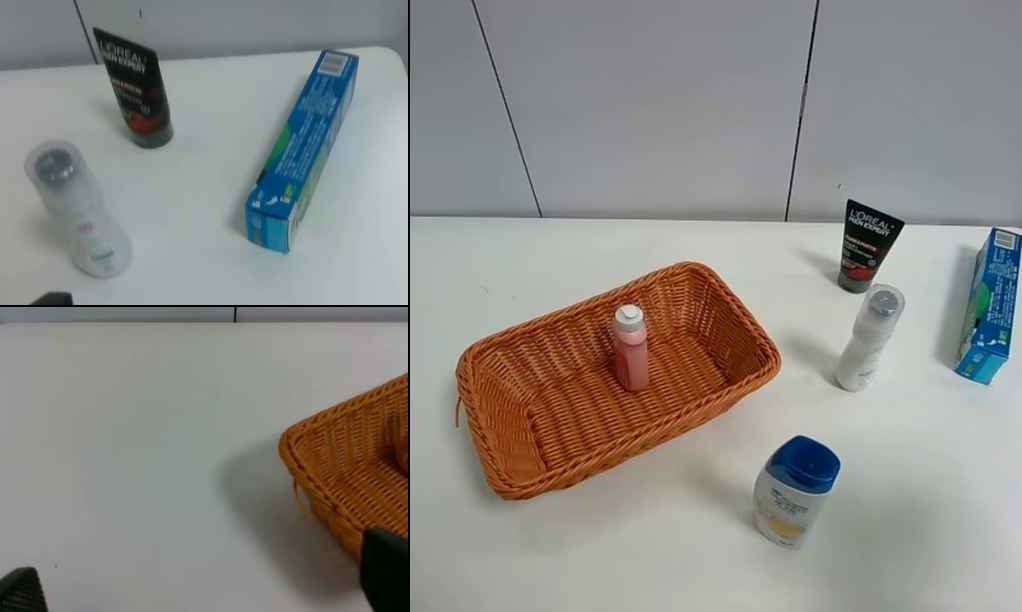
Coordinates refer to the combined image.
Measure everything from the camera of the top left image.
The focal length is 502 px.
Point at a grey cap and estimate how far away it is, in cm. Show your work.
Pixel: (56, 166)
Endpoints: (42, 143), (76, 209)
Size in pixels = √((76 - 42)² + (209 - 143)²) = 74 px
Actual size ≈ 5.2 cm
Depth = focal length · actual size / size in pixels = 502 · 5.2 / 74 = 35.3 cm
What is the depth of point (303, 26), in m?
0.64
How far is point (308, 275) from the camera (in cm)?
46.1
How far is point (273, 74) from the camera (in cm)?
64.2
